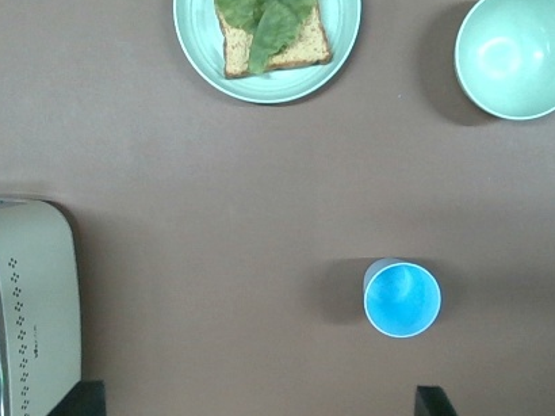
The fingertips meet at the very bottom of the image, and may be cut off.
Straight-line range from the fingertips to the sky-blue cup at 402,294: 0.45 metres.
